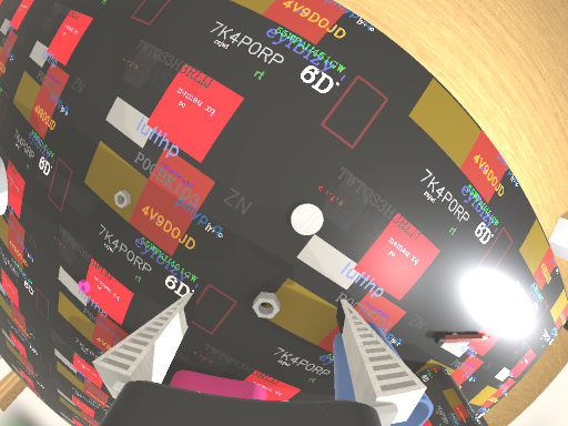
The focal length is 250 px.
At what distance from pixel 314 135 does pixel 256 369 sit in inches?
8.94

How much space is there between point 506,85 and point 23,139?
160.0cm

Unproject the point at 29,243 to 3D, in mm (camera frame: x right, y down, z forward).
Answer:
(-330, 40, 199)

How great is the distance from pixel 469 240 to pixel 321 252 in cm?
14.4

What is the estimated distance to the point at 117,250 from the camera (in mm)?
194

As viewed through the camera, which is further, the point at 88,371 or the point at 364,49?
the point at 88,371

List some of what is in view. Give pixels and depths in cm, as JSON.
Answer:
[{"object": "coin", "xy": [306, 219], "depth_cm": 18.1}, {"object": "can", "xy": [446, 399], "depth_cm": 16.5}, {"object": "pencil", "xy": [459, 338], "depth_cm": 20.0}, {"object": "nut", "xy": [264, 310], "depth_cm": 19.7}]

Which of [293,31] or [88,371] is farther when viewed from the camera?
[88,371]

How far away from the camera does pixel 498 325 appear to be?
0.209 meters

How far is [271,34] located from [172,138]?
0.359 feet

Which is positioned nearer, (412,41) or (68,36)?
(68,36)

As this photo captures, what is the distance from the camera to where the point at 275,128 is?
0.170m

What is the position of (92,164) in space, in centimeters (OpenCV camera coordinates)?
(-17.5, -4.4, 17.7)

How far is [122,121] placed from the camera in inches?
6.64

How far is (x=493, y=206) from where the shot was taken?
0.582ft

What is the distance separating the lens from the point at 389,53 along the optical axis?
15.4 centimetres

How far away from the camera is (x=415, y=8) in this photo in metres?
0.700

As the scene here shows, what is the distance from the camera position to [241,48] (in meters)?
0.156
